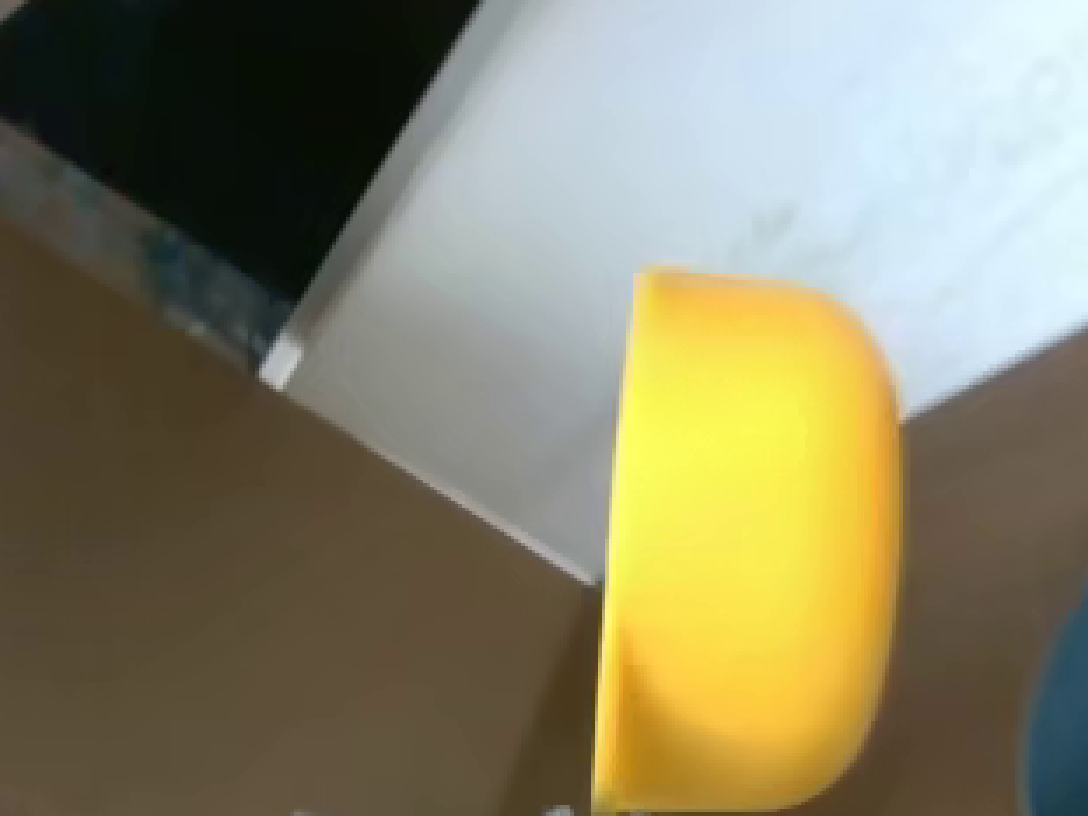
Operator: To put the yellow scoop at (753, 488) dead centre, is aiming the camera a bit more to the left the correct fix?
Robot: no
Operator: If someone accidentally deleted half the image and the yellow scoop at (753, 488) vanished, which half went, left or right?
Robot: right
